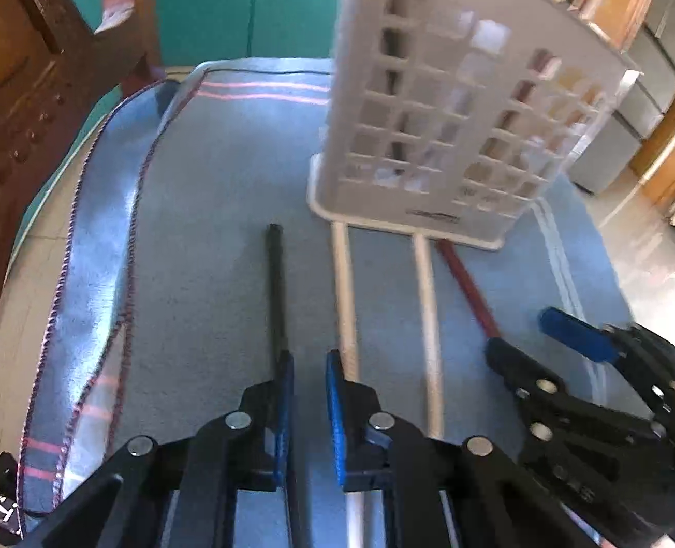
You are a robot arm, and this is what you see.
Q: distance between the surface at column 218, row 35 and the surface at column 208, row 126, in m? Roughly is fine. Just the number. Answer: 1.08
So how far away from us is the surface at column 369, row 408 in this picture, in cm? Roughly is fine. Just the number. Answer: 9
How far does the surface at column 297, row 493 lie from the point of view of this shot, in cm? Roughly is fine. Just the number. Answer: 10
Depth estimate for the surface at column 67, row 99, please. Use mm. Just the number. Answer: 91
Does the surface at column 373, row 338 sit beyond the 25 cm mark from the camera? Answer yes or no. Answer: No.
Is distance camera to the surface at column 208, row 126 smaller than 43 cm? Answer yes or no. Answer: Yes.
